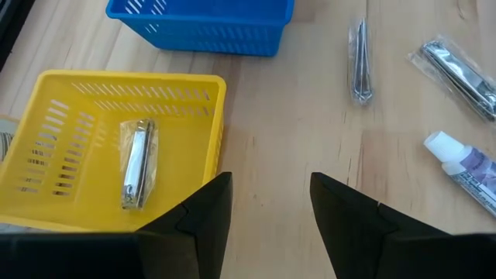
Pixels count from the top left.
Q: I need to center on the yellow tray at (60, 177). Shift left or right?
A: Left.
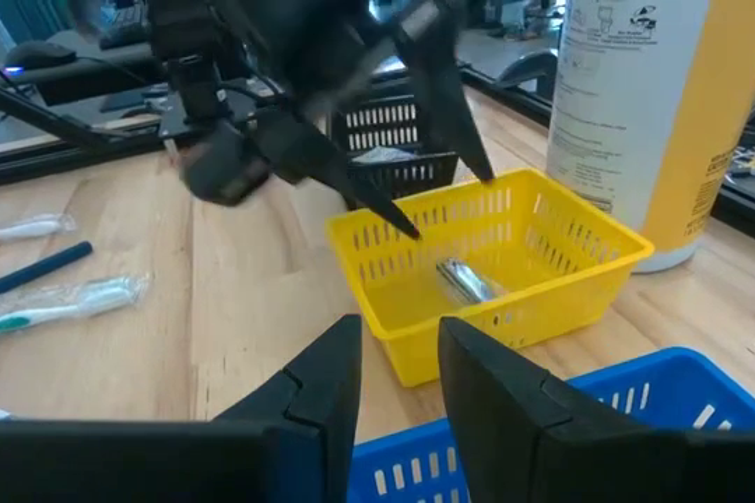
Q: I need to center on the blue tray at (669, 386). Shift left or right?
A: Right.
